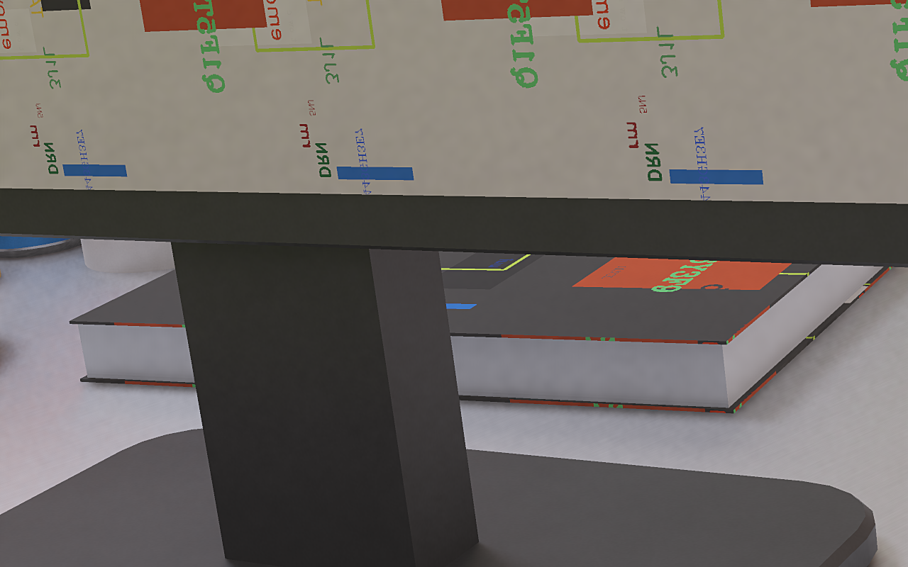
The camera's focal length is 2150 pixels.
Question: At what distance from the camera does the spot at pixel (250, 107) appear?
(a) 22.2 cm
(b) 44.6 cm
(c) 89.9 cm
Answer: b

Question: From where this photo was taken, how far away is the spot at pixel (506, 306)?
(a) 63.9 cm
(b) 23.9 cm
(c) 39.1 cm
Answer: a

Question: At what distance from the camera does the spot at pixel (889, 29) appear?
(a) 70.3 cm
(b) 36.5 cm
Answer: b

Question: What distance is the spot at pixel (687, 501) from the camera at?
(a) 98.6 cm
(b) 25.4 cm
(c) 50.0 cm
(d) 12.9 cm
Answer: c

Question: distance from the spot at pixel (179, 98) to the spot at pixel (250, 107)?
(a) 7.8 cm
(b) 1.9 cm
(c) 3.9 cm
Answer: b

